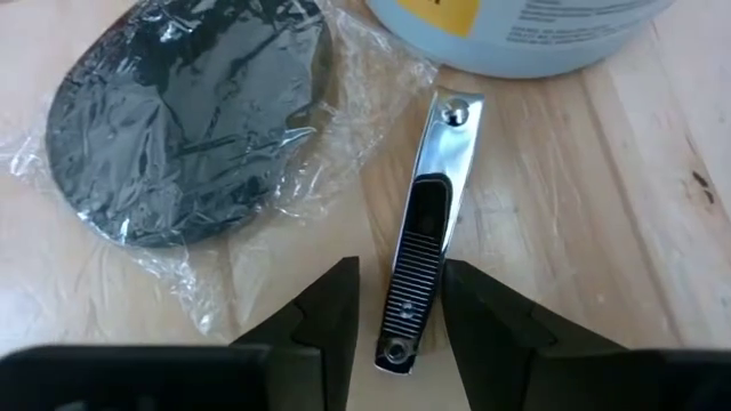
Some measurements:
Question: Depth of pixel (129, 291) from the viewer?
(a) 19.5 centimetres
(b) 59.6 centimetres
(c) 11.1 centimetres
(d) 34.1 centimetres
Answer: (c)

Question: Distance, pixel (189, 257) to pixel (674, 160)?
(a) 75.9 centimetres
(b) 44.5 centimetres
(c) 26.0 centimetres
(d) 15.3 centimetres
Answer: (d)

Question: Distance from camera to pixel (563, 43): does it exceed 21 centimetres?
(a) No
(b) Yes
Answer: (a)

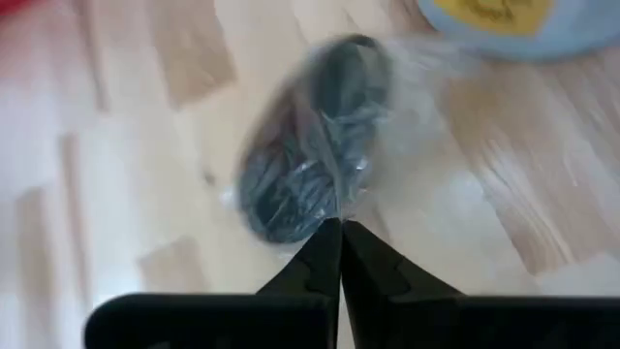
Question: Depth of pixel (354, 255) from the viewer?
(a) 36.2 centimetres
(b) 8.1 centimetres
(c) 76.6 centimetres
(d) 17.1 centimetres
Answer: (b)

Question: Distance, pixel (362, 267) to pixel (580, 62)?
(a) 69.5 centimetres
(b) 23.4 centimetres
(c) 13.6 centimetres
(d) 40.3 centimetres
Answer: (c)

Question: Distance from camera to pixel (19, 104): does it exceed 10 centimetres?
(a) Yes
(b) No
Answer: (a)

